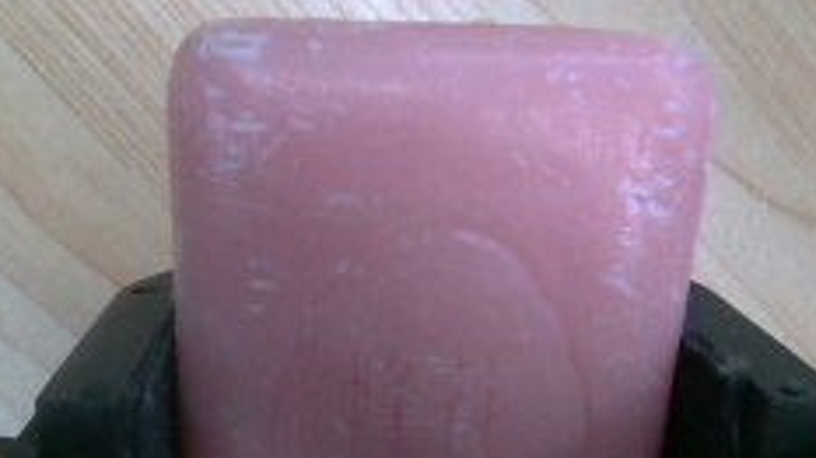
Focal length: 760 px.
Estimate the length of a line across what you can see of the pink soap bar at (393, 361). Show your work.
Physical size ≈ 4.4 cm
Edge pixels: (181, 357), (671, 368)
Apparent size = √((671 - 181)² + (368 - 357)²) = 490 px
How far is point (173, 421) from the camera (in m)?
0.075
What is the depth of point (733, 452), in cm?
6.8
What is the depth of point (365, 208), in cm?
6.0
